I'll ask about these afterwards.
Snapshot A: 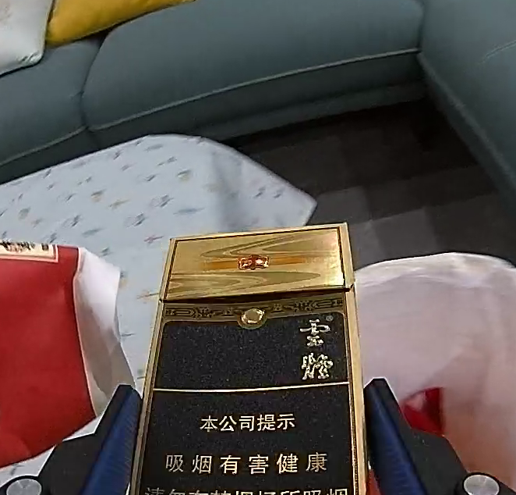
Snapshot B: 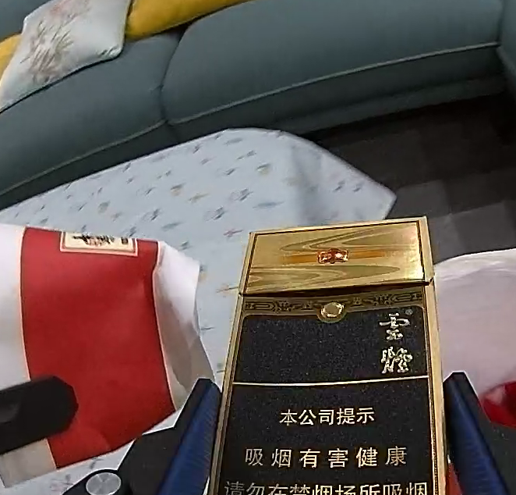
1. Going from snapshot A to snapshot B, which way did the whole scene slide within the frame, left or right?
Right.
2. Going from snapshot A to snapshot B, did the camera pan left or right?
Left.
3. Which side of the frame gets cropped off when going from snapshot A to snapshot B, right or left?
Right.
